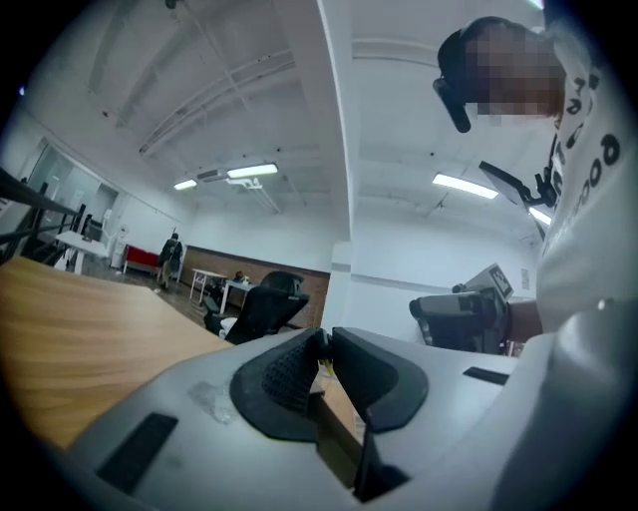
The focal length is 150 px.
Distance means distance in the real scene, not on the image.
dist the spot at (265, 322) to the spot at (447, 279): 3.51 m
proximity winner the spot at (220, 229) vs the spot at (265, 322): the spot at (265, 322)
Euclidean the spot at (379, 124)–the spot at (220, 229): 4.90 m
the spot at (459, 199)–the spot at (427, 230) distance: 0.98 m
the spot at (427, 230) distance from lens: 2.98 m
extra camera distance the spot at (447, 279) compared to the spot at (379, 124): 0.92 m
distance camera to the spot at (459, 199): 2.42 m
